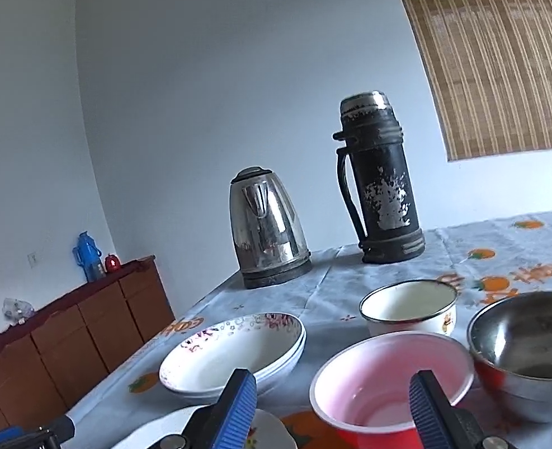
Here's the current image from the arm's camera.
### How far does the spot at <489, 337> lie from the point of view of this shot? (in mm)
218

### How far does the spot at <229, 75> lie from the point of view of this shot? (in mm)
2078

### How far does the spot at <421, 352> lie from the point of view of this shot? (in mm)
237

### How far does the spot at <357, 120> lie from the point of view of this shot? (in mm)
617

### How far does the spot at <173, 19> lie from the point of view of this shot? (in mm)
2161

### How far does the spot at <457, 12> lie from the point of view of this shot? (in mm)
1544

